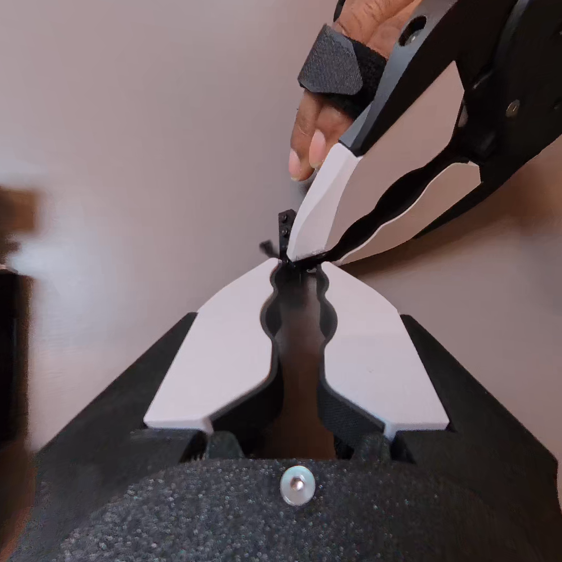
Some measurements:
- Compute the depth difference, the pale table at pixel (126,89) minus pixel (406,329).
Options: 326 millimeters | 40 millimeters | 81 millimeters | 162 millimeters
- 81 millimeters
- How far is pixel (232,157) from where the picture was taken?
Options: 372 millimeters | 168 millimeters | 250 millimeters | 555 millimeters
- 168 millimeters
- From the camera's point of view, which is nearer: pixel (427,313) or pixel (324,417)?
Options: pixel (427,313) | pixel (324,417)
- pixel (324,417)
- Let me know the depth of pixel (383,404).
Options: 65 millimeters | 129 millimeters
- 65 millimeters
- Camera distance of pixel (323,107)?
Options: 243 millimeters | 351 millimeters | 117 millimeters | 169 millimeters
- 117 millimeters
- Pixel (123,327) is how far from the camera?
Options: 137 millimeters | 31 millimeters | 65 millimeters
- 137 millimeters
